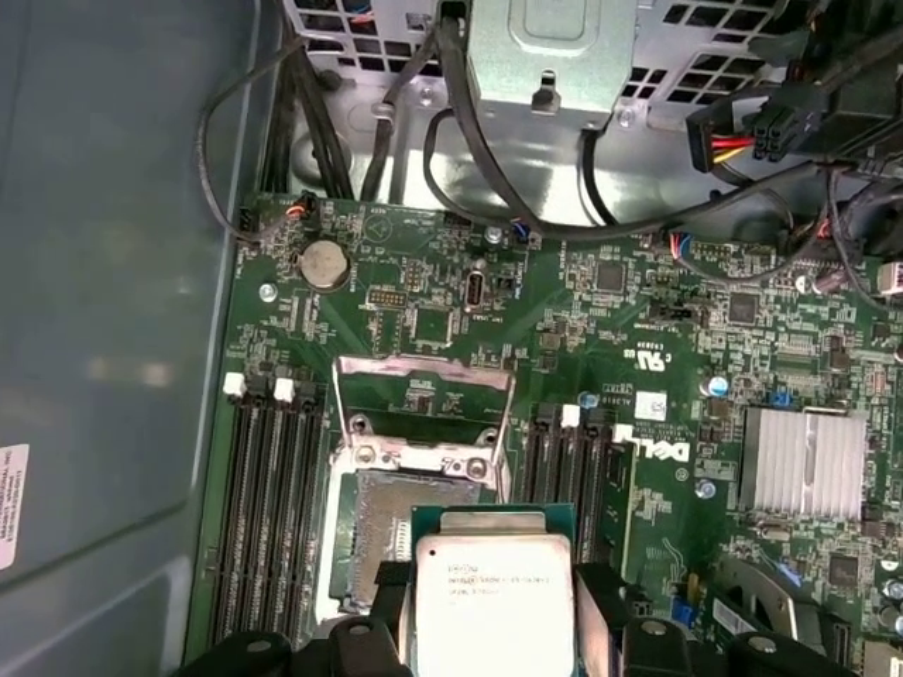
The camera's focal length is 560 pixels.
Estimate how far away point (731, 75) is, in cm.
22.6
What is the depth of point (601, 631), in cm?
11.9
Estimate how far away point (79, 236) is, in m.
0.147
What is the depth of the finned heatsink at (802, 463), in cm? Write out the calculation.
Actual size: about 4.7 cm
Endpoints: (744, 458), (862, 469)
Size in the image = sqrt((862 - 744)^2 + (469 - 458)^2) = 119 px
Depth = focal length * actual size / size in the image = 560 * 4.7 / 119 = 22.1 cm
